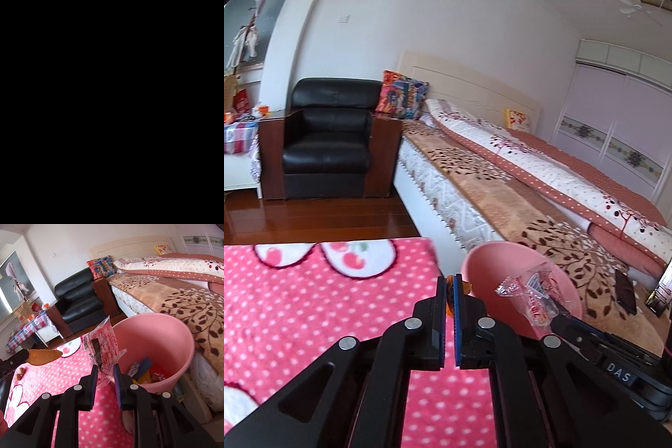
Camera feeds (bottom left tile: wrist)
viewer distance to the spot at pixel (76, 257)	142.7 centimetres
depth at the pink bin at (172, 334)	26.5 centimetres
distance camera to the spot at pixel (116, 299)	136.1 centimetres
